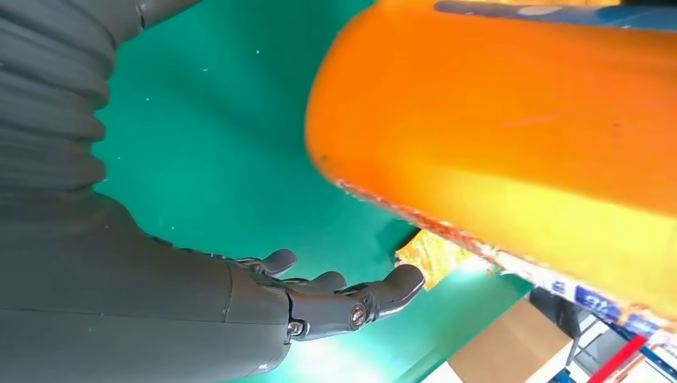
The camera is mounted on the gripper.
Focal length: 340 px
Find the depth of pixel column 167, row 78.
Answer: Its depth is about 19.6 cm.
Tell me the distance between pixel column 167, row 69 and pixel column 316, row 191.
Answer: About 14.3 cm, straight-line.
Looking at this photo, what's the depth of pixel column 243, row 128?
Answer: It's roughly 23.2 cm from the lens.
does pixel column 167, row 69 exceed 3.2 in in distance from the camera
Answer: Yep
